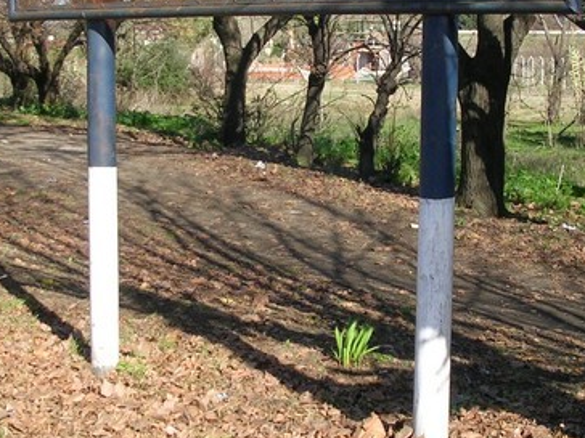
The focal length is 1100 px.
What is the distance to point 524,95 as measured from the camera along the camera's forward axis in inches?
1569

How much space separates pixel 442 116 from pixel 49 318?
3798 millimetres

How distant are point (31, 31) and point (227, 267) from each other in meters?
18.0

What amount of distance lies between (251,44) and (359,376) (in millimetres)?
13397

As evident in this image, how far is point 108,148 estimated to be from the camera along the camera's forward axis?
618 cm

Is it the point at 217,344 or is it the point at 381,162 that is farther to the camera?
the point at 381,162

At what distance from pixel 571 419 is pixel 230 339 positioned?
2.54 metres

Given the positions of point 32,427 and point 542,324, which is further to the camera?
point 542,324

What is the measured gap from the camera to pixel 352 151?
792 inches

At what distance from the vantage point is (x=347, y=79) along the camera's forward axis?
75.6ft

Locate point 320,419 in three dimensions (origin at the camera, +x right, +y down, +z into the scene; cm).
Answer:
(14, 99, 553)

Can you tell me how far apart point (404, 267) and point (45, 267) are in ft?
11.2

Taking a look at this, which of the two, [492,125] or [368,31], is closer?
[492,125]

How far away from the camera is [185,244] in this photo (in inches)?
467

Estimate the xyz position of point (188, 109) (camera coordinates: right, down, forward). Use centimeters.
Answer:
(-285, -301, 3024)

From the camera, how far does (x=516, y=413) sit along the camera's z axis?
557cm

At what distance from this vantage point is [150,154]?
18.3m

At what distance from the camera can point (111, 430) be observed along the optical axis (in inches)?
211

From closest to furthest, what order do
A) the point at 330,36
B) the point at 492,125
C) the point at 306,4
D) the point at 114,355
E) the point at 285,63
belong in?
the point at 306,4, the point at 114,355, the point at 492,125, the point at 330,36, the point at 285,63

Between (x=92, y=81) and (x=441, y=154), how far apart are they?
2305 millimetres

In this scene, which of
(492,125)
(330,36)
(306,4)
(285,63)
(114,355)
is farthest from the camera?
(285,63)

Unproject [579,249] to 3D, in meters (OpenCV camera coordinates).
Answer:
(3.00, 0.32, 11.58)

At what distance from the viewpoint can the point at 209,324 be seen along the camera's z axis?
25.5ft
